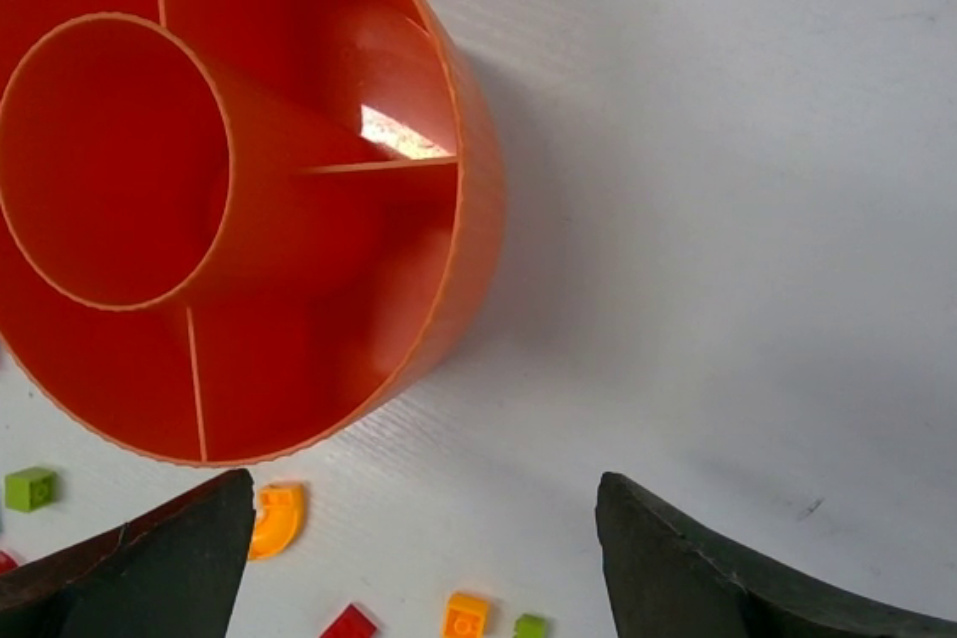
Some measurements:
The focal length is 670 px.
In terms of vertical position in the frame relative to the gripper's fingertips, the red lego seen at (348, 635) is further down.
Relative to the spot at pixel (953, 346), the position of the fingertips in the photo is lower.
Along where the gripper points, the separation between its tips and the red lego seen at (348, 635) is 2.2 centimetres.
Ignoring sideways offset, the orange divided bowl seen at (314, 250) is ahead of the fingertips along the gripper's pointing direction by 6.8 centimetres.
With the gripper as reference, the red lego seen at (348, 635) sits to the left.
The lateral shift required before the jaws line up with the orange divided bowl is 3.1 centimetres left.
